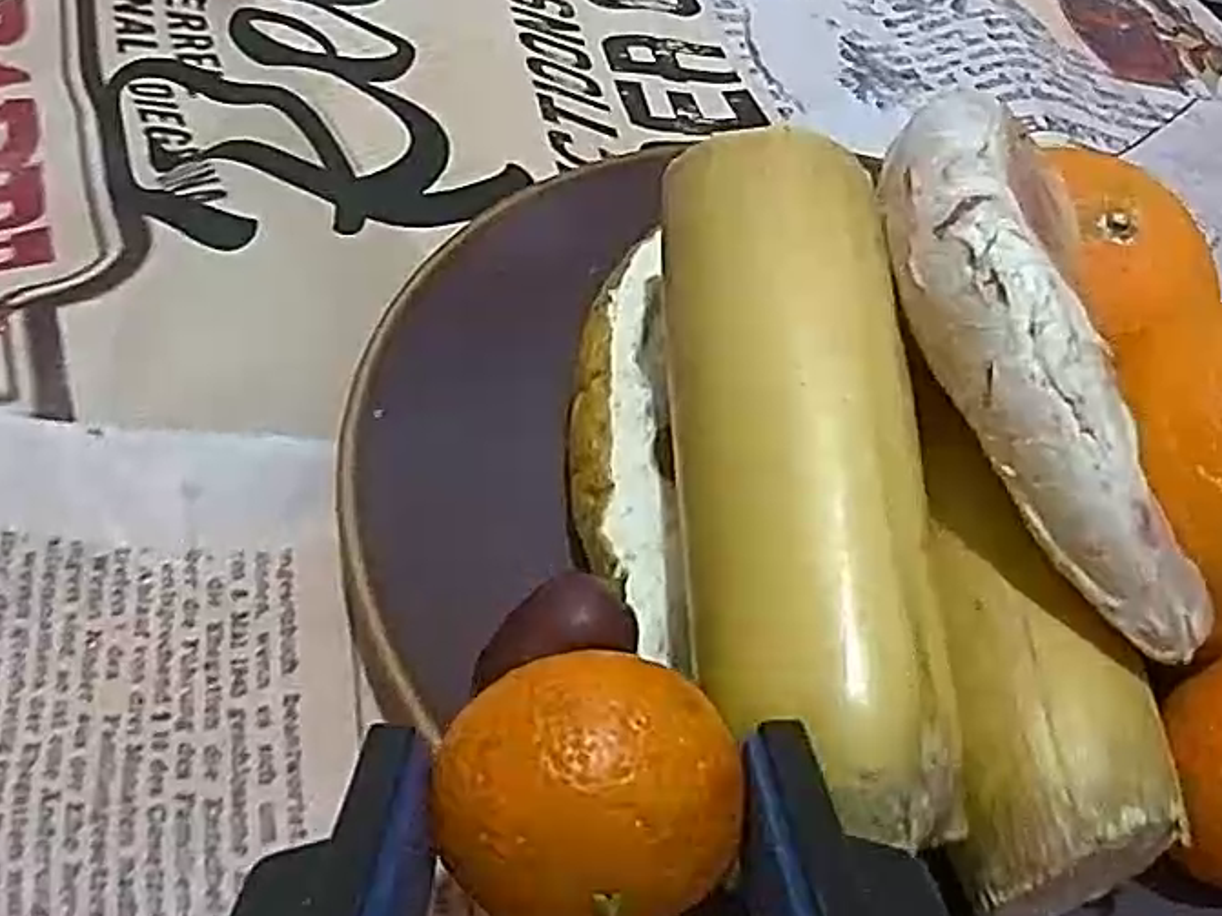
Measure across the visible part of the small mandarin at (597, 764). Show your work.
Real size ≈ 3.2 cm
Edge pixels: (461, 889), (689, 682)
Apparent size = √((689 - 461)² + (889 - 682)²) = 308 px
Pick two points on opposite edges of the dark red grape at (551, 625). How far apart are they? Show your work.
Real size ≈ 2.0 cm
Edge pixels: (486, 643), (624, 605)
Apparent size = √((624 - 486)² + (643 - 605)²) = 143 px
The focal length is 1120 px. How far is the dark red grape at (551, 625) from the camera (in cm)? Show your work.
Depth = focal length × real size / apparent size = 1120 × 2.0 / 143 = 15.7 cm
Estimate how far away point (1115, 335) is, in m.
0.189
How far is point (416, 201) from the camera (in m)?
0.246
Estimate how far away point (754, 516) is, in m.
0.143
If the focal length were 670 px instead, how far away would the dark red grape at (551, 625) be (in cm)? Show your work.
Depth = focal length × real size / apparent size = 670 × 2.0 / 143 = 9.4 cm
